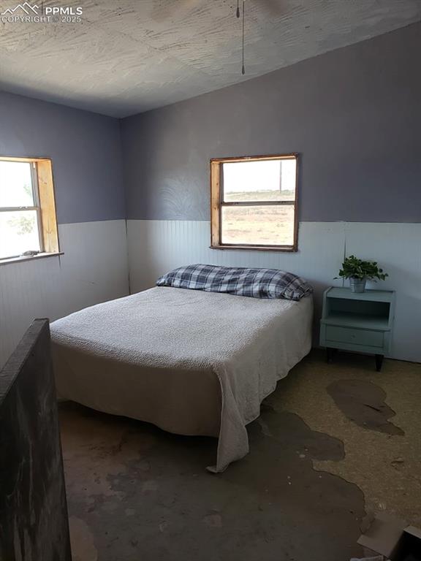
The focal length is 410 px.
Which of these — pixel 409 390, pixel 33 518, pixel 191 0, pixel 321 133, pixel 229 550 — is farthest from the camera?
pixel 321 133

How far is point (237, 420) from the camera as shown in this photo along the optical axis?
2127 mm

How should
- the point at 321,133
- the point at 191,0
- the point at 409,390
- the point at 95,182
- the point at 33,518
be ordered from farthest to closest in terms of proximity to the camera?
1. the point at 95,182
2. the point at 321,133
3. the point at 409,390
4. the point at 191,0
5. the point at 33,518

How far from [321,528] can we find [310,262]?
2436 mm

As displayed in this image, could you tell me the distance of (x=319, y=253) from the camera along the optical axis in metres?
3.76

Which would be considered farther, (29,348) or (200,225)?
(200,225)

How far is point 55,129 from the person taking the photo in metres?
3.77

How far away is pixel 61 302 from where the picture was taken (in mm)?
3986

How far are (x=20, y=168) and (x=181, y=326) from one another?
2196mm

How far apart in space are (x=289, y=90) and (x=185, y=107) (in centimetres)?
110

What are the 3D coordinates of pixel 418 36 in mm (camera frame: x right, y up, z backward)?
(1590, 1864, -3111)

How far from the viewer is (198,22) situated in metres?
2.54

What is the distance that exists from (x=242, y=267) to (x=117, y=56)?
2134 mm

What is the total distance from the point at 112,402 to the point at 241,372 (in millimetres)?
821

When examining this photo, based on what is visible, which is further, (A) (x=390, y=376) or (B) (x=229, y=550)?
(A) (x=390, y=376)

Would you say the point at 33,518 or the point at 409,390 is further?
the point at 409,390

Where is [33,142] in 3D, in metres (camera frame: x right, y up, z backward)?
(-1.55, 1.21, -3.58)

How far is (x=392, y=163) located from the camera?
3346mm

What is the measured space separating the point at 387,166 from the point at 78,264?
302 cm

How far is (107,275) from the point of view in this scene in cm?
455

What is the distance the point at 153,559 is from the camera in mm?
1637

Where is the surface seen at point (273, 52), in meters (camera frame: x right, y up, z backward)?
(0.51, 1.82, -3.26)

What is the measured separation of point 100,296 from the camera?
4.47 meters
